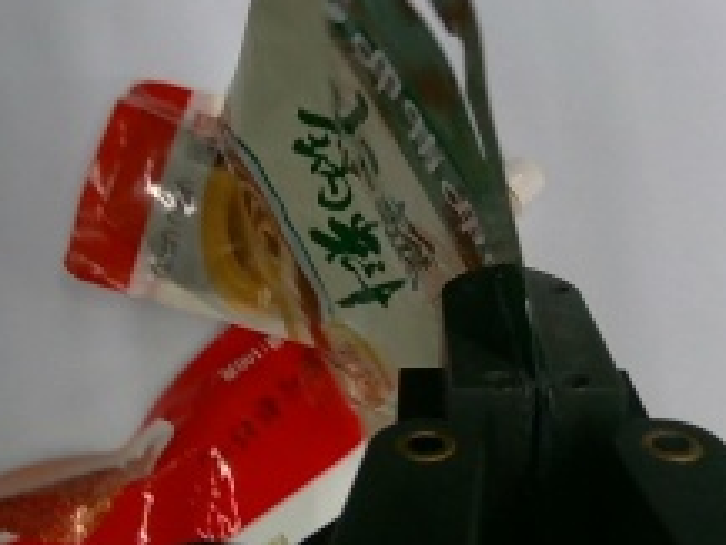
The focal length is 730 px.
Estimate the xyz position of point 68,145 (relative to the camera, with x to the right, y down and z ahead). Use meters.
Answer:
(-0.106, -0.046, 0.278)

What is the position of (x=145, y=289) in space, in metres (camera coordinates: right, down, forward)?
(-0.071, 0.006, 0.251)

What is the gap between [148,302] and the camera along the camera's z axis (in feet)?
0.90

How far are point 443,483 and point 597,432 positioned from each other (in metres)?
0.02

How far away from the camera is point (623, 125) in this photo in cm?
32.5

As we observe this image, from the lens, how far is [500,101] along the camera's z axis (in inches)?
12.37

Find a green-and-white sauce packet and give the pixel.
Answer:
[352,195]

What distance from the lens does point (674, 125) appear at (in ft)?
1.08

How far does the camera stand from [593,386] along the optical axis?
77mm

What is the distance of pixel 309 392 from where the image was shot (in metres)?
0.26

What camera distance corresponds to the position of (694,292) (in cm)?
31.8

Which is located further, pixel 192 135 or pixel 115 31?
pixel 115 31

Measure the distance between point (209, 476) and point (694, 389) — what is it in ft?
0.69

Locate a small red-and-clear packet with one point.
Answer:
[152,222]

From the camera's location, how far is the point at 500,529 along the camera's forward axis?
7.9 cm

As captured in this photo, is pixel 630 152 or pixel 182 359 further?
pixel 630 152

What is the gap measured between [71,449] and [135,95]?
0.412 ft

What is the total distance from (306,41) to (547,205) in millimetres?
221

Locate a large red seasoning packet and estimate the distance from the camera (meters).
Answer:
(115,523), 0.236 meters

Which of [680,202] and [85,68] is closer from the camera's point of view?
[85,68]
